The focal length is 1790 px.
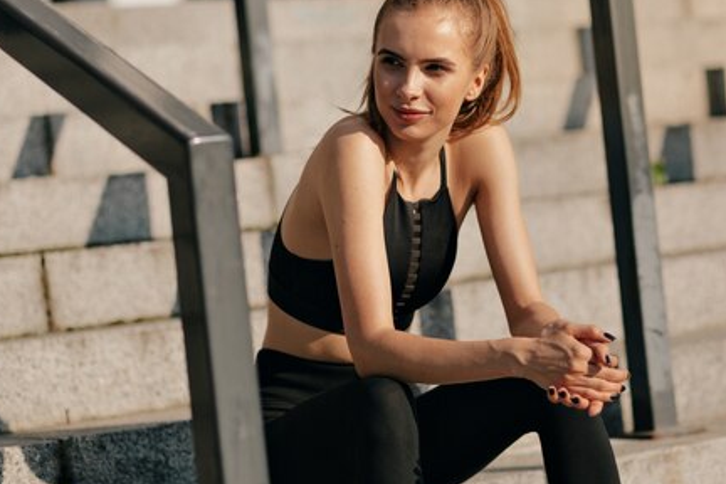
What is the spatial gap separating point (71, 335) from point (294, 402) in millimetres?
599

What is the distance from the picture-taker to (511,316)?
10.3 ft

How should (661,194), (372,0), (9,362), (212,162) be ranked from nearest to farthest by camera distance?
(212,162) → (9,362) → (661,194) → (372,0)

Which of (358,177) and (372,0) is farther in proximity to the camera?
(372,0)

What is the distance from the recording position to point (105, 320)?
3.73 meters

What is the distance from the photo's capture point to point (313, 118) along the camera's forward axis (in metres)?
5.01

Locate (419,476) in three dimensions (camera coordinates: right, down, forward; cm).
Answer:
(9, 36, 272)

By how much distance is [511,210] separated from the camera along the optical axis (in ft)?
10.4

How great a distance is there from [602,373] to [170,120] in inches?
33.4

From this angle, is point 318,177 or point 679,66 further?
point 679,66

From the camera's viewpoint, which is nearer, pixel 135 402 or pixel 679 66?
pixel 135 402

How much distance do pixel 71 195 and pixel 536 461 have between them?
4.01 ft

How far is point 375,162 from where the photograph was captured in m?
2.91

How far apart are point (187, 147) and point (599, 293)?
201 centimetres

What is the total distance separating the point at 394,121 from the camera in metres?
2.95

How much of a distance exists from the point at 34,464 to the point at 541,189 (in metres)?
1.92

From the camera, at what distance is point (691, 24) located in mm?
6267

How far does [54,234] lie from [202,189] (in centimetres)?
182

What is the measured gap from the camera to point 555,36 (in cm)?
588

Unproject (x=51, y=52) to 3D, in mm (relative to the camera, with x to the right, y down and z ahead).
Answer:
(-410, -249, 2364)

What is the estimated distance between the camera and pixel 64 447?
10.3 feet

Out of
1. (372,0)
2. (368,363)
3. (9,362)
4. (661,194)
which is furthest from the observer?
(372,0)

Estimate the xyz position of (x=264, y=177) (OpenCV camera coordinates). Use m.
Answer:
(-0.23, -0.15, 4.20)
